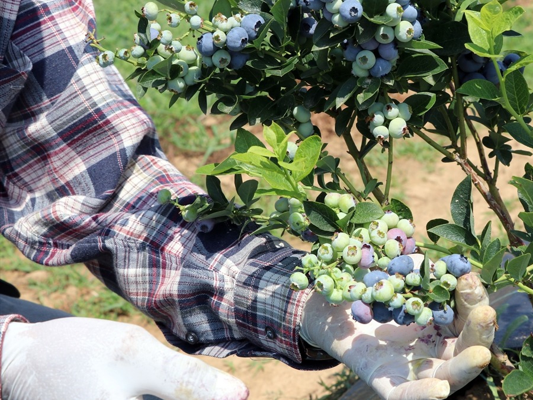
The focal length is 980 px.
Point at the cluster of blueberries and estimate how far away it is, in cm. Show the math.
Location: (376, 269)
Opposite edges: (276, 205), (452, 310)
Size in the image = √((452 − 276)² + (310 − 205)²) = 205 px
Actual size ≈ 16.1 cm
Distance from the camera = focal length × actual size / size in the image = 980 × 16.1 / 205 = 77.0 cm
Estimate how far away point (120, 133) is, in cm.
115.5
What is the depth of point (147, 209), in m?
1.128
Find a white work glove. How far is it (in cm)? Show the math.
Location: (408, 344)
Opposite edges: (302, 337), (490, 346)
Size in the image = √((490 − 302)² + (346 − 337)²) = 188 px
Actual size ≈ 17.0 cm
Distance from the camera = focal length × actual size / size in the image = 980 × 17.0 / 188 = 88.6 cm
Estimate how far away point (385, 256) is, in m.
0.780
